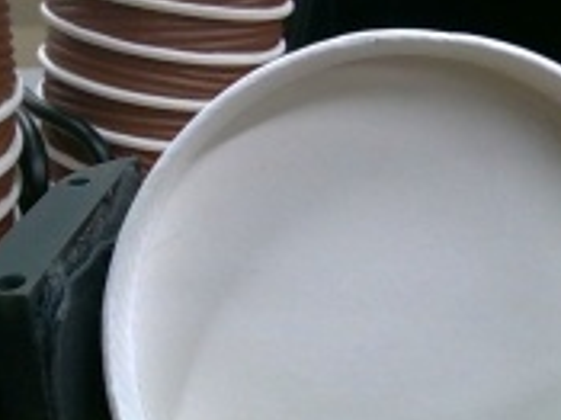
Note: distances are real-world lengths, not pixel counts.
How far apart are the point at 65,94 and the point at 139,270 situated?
6.58 inches

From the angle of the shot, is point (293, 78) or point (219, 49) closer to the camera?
point (293, 78)

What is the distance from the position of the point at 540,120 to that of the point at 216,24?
15.7cm

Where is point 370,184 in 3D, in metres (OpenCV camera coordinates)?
(0.012, -0.003, 0.089)

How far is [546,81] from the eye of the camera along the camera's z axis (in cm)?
8.3

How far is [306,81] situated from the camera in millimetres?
87

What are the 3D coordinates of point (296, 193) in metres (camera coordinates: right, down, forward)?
(0.002, -0.002, 0.090)

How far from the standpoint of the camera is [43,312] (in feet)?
0.249

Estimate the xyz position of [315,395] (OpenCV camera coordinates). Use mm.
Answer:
(5, 24, 91)

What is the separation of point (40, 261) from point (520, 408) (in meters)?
0.061

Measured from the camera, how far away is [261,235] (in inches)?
3.58

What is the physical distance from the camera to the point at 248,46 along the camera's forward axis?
0.771 feet

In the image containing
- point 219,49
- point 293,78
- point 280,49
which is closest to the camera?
point 293,78

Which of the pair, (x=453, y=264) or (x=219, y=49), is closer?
(x=453, y=264)

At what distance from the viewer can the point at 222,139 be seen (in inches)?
3.48

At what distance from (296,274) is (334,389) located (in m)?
0.016

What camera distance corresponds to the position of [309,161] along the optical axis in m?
0.090

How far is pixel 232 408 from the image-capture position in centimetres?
9.1

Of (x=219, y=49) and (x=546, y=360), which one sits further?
(x=219, y=49)

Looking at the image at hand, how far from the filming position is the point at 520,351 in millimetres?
87

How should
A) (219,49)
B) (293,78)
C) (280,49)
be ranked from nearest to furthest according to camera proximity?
(293,78), (219,49), (280,49)
